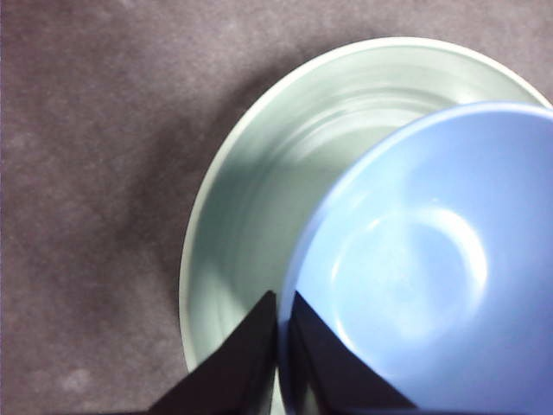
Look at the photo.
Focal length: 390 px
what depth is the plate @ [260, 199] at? Approx. 15.9 cm.
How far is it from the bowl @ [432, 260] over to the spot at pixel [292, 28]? Approx. 12.0 cm.
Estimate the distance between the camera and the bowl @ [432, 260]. Approx. 16.6 cm.
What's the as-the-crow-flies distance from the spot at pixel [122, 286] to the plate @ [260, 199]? Approx. 6.3 cm.
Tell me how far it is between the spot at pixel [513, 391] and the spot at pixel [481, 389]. Approx. 1.1 cm.
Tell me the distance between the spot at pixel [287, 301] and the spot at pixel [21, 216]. Approx. 10.9 cm.
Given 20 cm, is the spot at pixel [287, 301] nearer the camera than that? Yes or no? Yes.
